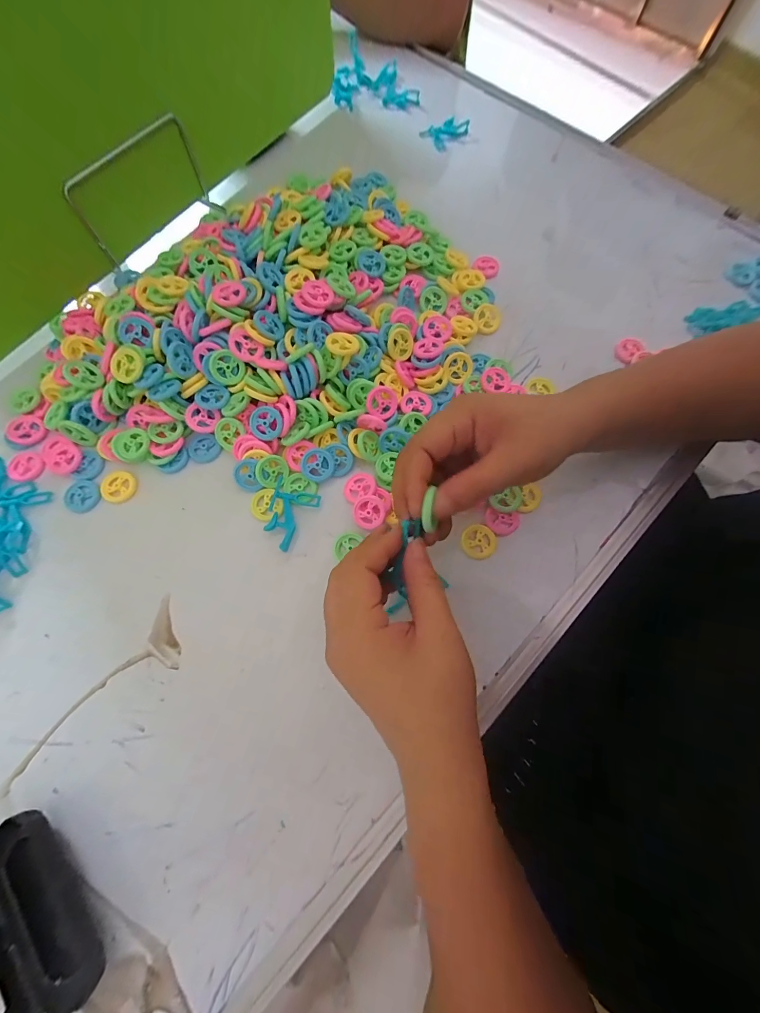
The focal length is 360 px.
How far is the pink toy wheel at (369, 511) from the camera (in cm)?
31.3
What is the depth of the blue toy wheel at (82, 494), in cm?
32.2
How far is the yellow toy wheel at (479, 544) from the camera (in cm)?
31.1
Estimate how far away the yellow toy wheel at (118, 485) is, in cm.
32.4
